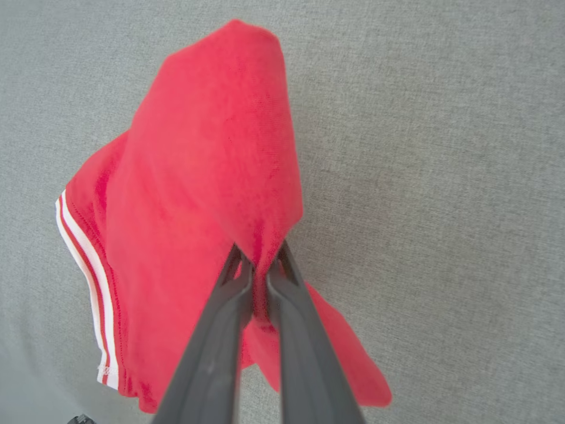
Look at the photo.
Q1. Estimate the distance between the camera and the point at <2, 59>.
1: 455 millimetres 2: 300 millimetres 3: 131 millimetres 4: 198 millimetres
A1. 2

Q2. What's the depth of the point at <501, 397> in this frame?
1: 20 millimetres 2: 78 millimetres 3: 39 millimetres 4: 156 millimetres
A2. 4

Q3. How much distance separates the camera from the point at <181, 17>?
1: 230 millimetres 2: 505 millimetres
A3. 1

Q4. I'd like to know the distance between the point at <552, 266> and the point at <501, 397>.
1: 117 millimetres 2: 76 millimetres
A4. 2

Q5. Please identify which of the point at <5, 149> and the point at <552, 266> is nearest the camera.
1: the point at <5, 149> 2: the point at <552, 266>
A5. 2

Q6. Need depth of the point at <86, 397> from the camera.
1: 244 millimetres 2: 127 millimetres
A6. 1

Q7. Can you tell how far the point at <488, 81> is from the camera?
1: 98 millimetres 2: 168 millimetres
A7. 2

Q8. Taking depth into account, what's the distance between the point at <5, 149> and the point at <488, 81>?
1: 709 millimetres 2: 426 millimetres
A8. 2

